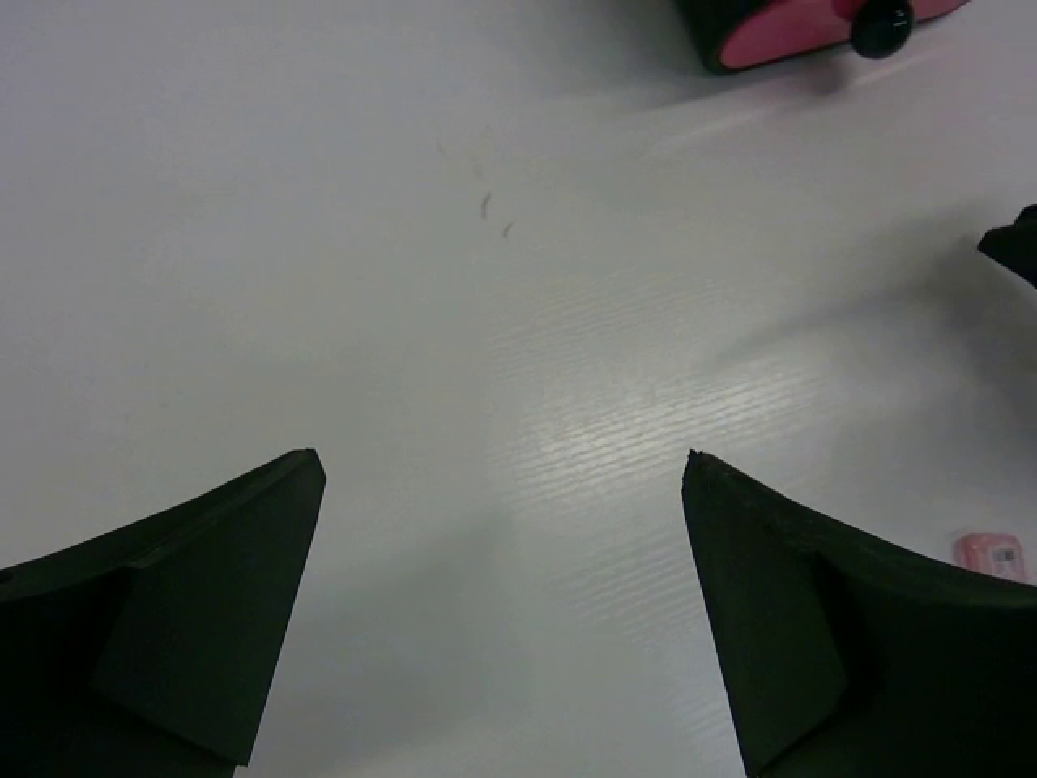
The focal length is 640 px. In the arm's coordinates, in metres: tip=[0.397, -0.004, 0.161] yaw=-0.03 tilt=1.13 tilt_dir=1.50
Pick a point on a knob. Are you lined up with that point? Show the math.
Knob: pixel (883, 25)
Spot straight below the gripper: (478, 512)
Offset right in the picture ≈ 0.204 m
Offset up in the picture ≈ 0.241 m
Picture right, in the arm's axes = (cos(yaw), sin(yaw)) = (cos(-0.03), sin(-0.03)) = (1.000, -0.030)
Picture up, in the arm's axes = (-sin(yaw), cos(yaw)) = (0.030, 1.000)
Move = offset right · picture right + offset up · picture up = 0.204 · (1.000, -0.030) + 0.241 · (0.030, 1.000) = (0.211, 0.235) m
New position = tip + move = (0.397, -0.004) + (0.211, 0.235) = (0.608, 0.231) m
Length of the move = √(0.211² + 0.235²) = 0.316 m
Lined up (within 0.02 m)? 0.316 ≥ 0.02, so no
